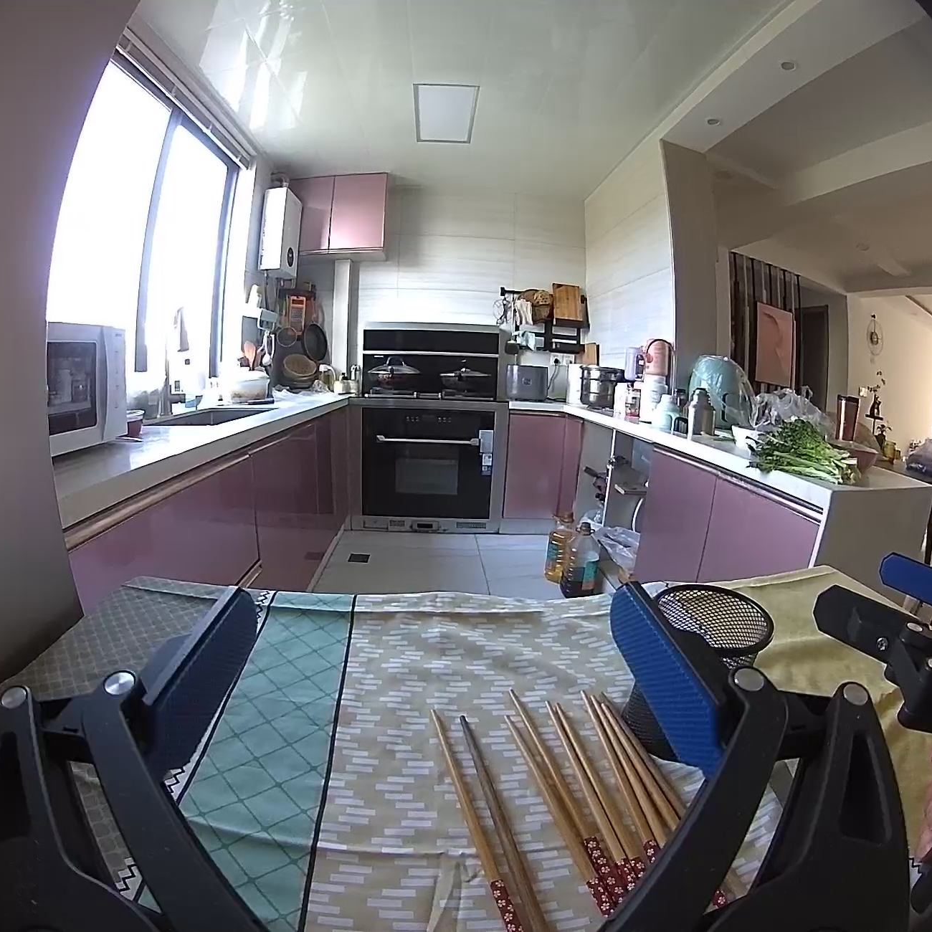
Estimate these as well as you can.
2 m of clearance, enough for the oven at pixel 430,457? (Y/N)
Y
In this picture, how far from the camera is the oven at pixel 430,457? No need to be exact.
The oven at pixel 430,457 sits about 2.5 m away.
